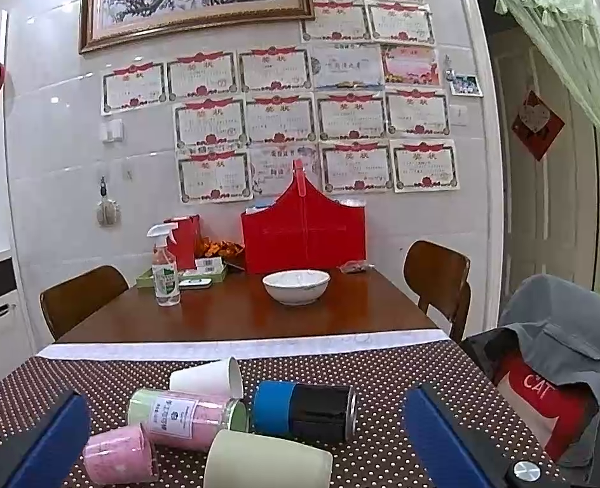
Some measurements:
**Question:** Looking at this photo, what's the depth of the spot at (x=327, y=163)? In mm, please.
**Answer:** It's about 1479 millimeters away.

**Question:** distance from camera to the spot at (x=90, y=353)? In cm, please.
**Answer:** Around 68 centimeters.

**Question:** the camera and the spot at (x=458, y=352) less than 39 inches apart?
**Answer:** yes

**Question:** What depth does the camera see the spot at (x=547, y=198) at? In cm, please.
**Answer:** Close to 202 centimeters.

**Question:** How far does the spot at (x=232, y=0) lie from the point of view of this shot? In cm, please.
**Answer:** It's roughly 135 centimeters from the lens.

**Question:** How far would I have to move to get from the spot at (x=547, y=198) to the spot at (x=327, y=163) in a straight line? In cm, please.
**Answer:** roughly 150 centimeters

